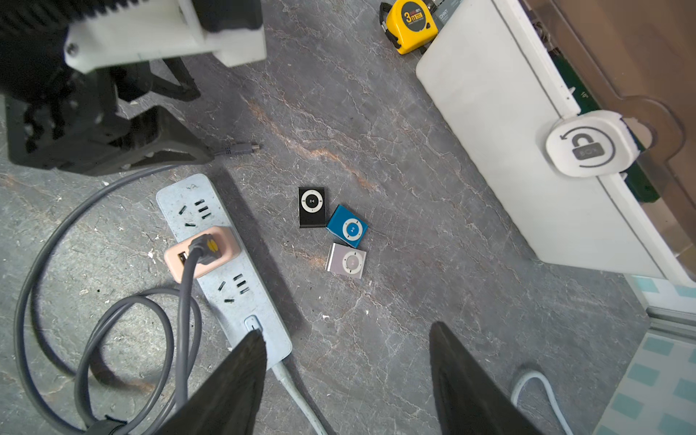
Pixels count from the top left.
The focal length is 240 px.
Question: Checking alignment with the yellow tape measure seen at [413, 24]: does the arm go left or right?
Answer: right

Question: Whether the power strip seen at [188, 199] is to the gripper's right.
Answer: No

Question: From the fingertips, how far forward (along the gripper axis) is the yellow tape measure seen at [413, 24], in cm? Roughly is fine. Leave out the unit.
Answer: 30

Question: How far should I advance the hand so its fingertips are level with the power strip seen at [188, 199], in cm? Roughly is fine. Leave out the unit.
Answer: 13

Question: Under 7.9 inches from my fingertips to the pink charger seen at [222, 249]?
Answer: Yes

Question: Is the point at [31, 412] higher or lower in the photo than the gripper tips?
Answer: Lower

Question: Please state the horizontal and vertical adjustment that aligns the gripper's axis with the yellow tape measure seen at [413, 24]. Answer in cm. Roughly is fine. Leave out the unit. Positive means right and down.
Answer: 8, -14

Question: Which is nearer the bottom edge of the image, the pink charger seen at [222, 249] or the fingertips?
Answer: The fingertips

